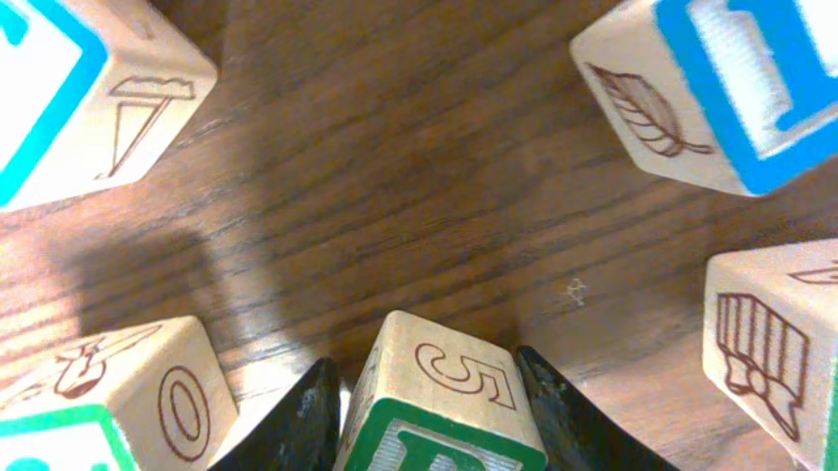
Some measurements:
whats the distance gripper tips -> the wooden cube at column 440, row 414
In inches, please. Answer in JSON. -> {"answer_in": 1.2}
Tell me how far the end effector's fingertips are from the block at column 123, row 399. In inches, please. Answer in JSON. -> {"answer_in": 2.2}
